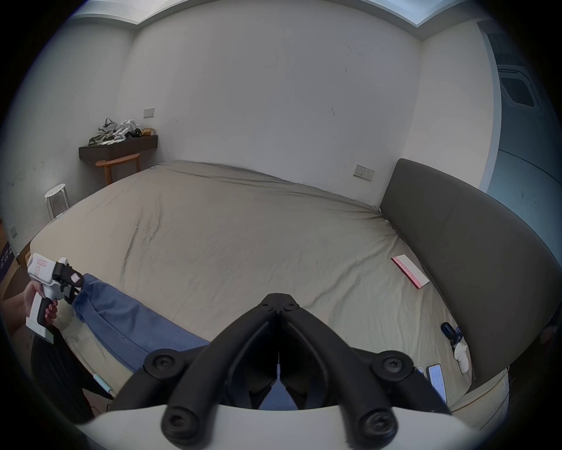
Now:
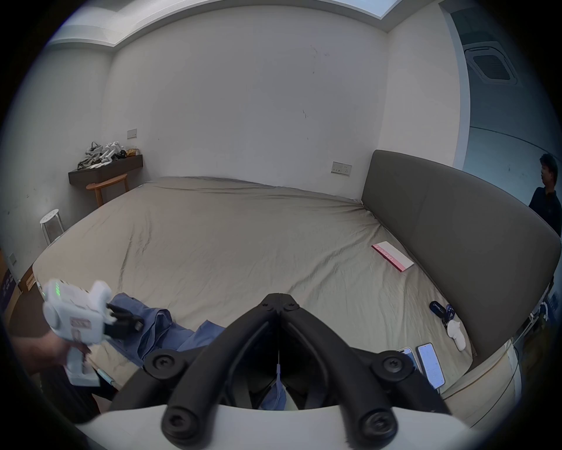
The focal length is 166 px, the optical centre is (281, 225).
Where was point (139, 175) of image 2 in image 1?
[153, 156]
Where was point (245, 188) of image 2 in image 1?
[264, 181]
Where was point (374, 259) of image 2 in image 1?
[394, 273]
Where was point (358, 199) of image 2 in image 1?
[376, 206]
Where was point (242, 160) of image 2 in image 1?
[263, 151]
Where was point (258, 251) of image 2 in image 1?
[279, 254]
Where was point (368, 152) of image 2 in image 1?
[393, 160]
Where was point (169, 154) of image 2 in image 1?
[186, 138]
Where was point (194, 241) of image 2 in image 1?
[209, 235]
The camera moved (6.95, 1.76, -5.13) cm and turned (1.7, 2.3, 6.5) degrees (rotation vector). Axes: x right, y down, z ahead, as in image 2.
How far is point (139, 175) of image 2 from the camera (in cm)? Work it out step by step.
In image 1: (153, 156)
Lens distortion: too large to triangulate
Depth: about 135.2 cm
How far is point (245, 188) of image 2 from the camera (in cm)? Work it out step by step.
In image 1: (264, 181)
Lens distortion: small
With the camera's turn undone = (264, 181) rotated by (-1.7, -2.3, -6.5) degrees = (253, 189)
Shift in x = 253 - 245 = 8 px, too small to triangulate
Depth: about 124.3 cm
